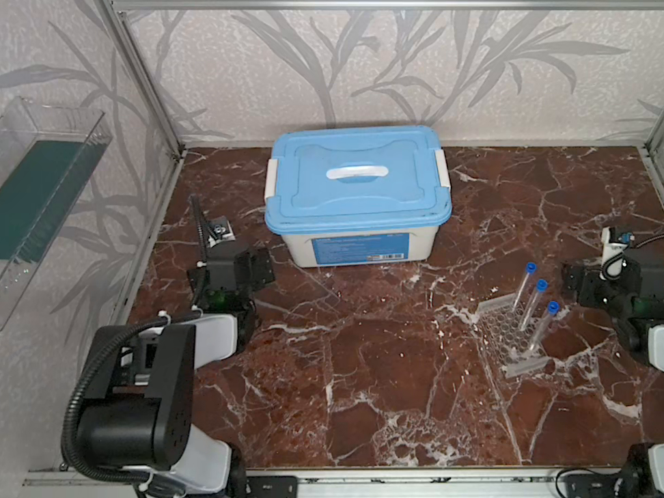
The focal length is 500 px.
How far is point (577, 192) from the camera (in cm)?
115.1
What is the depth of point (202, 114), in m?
1.206
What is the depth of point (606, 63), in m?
1.114
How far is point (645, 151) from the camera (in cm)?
126.6
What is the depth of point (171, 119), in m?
1.200
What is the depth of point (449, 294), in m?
0.983
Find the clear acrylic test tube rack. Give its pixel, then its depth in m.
(521, 352), 0.900 m
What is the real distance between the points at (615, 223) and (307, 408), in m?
0.740
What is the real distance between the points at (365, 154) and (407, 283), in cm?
27.0
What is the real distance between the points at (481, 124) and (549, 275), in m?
0.416
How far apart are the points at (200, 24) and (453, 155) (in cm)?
62.8
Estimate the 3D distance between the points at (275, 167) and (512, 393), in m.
0.589
